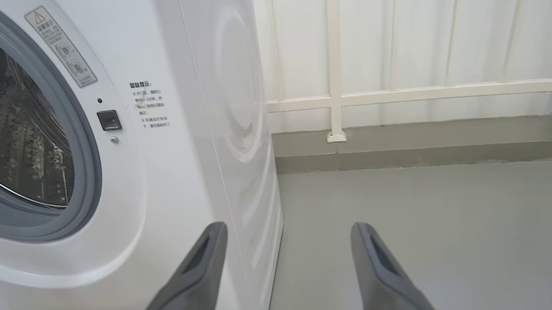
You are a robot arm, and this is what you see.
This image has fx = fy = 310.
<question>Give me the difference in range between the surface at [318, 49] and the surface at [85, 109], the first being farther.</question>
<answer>26.6 inches</answer>
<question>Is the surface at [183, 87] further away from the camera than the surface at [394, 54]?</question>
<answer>no</answer>
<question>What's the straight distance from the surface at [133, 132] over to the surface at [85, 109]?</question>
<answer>2.4 inches</answer>
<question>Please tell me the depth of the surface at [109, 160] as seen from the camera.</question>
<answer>14.1 inches</answer>
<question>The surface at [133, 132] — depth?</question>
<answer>12.9 inches</answer>
